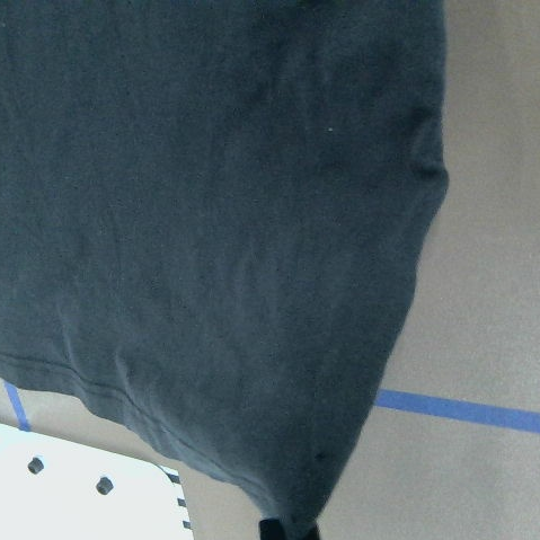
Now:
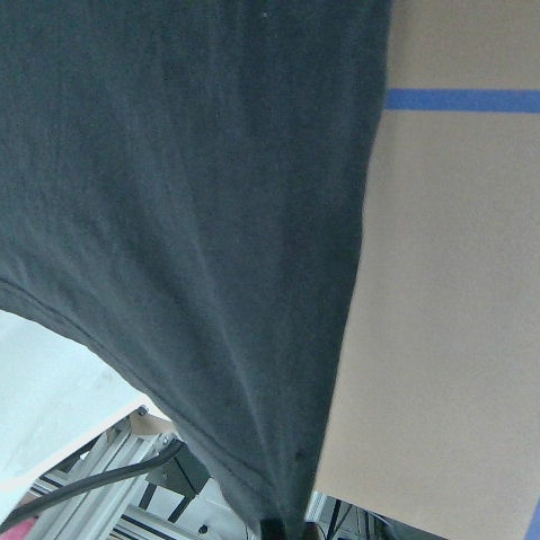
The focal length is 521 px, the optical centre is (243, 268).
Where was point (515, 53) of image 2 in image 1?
out of view
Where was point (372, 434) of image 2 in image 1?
out of view
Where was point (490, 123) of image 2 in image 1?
[535, 441]
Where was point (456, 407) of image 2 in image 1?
out of view
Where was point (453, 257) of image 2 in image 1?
out of view
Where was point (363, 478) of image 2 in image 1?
out of view
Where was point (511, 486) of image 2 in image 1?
out of view
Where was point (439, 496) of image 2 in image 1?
out of view
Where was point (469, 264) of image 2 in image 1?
out of view
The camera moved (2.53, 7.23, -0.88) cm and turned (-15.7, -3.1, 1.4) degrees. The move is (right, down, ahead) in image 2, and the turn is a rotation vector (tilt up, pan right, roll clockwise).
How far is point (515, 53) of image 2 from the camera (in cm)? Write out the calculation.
Match in image 1: out of view, so can't triangulate
Depth by eye: about 20.8 cm
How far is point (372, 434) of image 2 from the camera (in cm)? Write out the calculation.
Match in image 1: out of view, so can't triangulate
Depth by eye: about 40.8 cm
